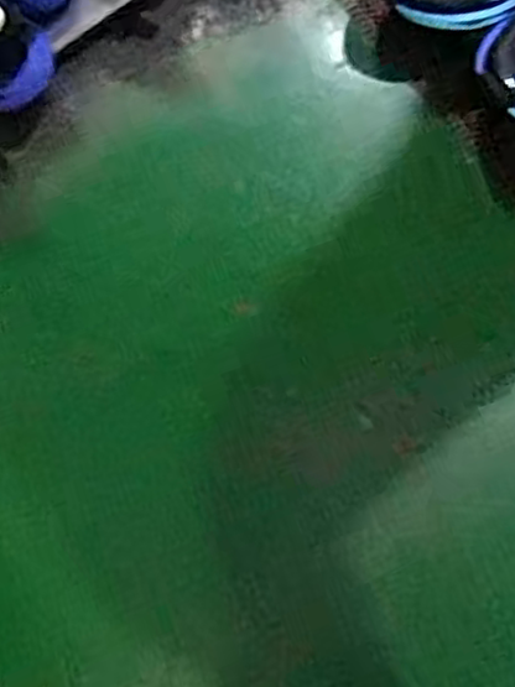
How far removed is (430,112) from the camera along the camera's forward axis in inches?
23.80

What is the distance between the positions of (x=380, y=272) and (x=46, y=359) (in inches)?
9.63

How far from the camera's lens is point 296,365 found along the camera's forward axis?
61.0 centimetres

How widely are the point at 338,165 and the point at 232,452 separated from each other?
0.713 ft

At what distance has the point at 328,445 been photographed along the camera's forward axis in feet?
1.99

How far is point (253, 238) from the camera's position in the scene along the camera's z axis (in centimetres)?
60.9

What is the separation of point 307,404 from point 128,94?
0.26m

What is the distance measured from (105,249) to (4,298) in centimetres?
7.9

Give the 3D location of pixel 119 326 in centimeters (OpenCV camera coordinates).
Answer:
(-9.8, -1.3, 60.4)

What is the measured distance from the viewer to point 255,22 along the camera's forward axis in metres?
0.60

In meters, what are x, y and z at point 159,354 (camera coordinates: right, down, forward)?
(-0.070, 0.007, 0.605)

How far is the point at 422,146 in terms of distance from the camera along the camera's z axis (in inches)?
23.90

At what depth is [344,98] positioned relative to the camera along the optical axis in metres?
0.60

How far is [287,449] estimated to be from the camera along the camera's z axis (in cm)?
60.7

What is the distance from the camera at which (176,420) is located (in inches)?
23.76

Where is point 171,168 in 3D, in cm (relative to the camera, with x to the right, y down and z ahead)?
(-6.2, -12.6, 59.8)

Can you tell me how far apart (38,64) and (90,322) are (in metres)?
0.18

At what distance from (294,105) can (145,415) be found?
24.5 centimetres
